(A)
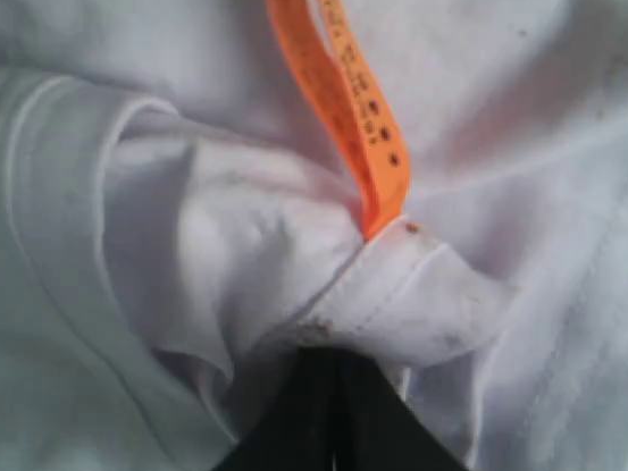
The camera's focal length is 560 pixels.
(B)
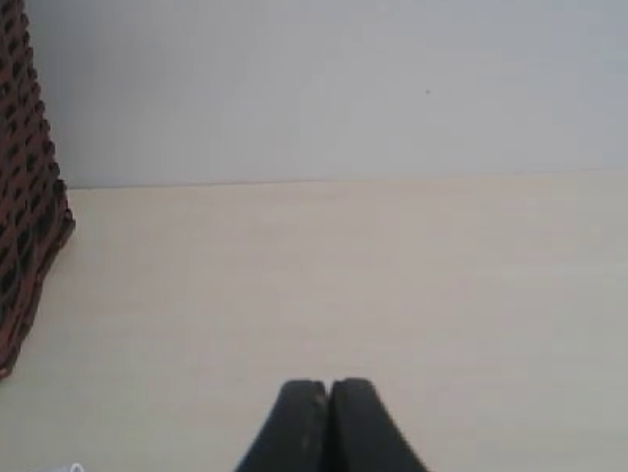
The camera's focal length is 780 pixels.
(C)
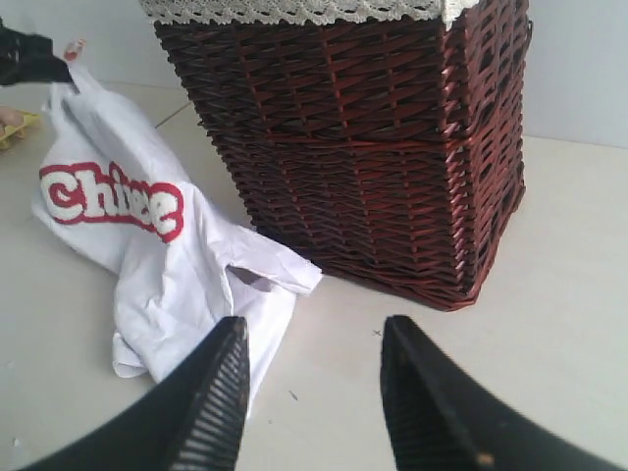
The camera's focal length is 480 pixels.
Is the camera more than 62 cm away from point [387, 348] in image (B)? No
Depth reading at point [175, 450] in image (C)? 6.5 cm
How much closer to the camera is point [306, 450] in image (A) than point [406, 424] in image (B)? 33.4 cm
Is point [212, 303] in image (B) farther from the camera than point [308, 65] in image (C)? Yes
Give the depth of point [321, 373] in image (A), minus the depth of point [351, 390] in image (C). -36.3 cm
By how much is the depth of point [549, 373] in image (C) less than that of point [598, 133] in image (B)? 20.2 cm
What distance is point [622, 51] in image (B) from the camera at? 58.8 cm
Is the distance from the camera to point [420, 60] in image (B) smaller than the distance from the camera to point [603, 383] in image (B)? No
